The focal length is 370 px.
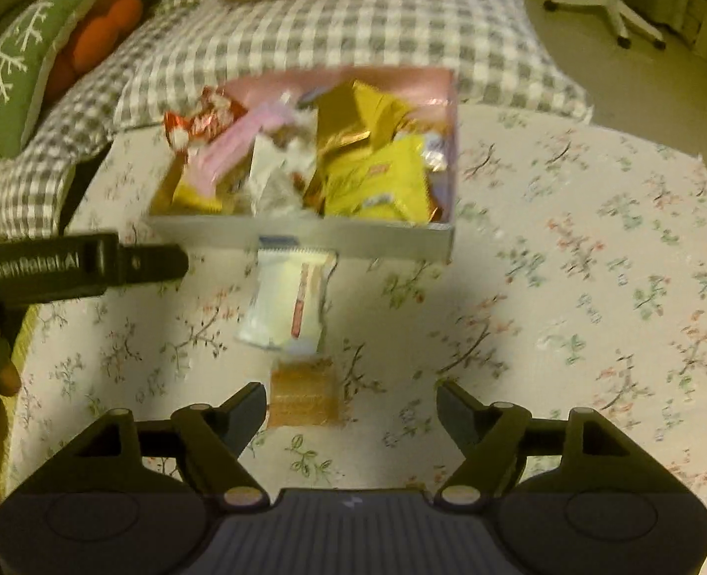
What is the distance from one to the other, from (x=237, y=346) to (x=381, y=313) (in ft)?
0.360

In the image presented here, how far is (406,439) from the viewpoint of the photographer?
0.215 metres

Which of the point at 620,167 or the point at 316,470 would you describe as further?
the point at 620,167

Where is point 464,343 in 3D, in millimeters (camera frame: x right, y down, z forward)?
(75, 37, 237)

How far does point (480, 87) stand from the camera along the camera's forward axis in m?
0.325

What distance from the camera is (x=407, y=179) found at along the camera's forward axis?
229mm

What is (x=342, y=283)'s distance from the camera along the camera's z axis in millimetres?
271

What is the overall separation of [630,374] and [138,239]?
45.0 cm

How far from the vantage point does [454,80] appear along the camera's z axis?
11.69 inches

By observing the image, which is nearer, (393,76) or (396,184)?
(396,184)

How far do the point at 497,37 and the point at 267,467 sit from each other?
0.450m

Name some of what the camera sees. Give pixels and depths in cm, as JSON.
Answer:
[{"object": "white packet", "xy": [289, 297], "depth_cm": 26.2}, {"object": "box", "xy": [304, 235], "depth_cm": 26.1}]

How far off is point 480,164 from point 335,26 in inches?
8.84

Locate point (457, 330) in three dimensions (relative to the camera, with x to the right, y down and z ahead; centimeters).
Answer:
(7.0, 2.9, 24.2)

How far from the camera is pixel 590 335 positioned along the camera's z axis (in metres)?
0.225

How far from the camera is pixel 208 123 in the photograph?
26.0 cm

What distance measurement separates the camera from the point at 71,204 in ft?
1.190

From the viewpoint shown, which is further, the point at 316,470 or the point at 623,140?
the point at 623,140
